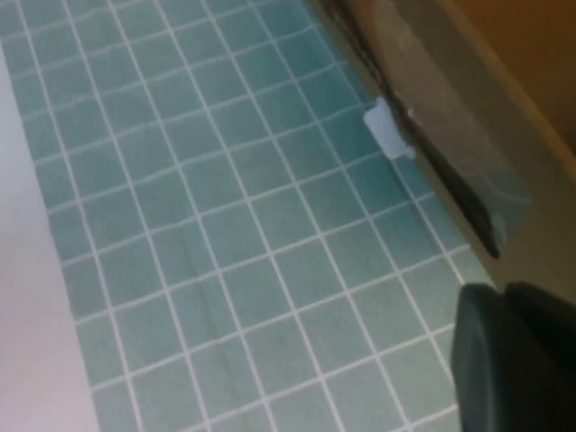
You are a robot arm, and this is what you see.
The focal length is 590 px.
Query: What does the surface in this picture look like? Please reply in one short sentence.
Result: It is a grey-green surface with a grid of pale lines, like tiles.
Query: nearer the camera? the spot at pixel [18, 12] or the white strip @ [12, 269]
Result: The white strip @ [12, 269].
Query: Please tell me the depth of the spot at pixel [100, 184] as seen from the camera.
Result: 46.1 cm.
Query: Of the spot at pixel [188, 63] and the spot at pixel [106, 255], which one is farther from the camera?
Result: The spot at pixel [188, 63].
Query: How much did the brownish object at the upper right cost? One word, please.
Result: Unknown
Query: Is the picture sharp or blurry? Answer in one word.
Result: Blurry
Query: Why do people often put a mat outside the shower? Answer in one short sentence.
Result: It soaks up water so the floor is less slippery.
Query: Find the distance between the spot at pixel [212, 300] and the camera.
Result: 41.9 cm.
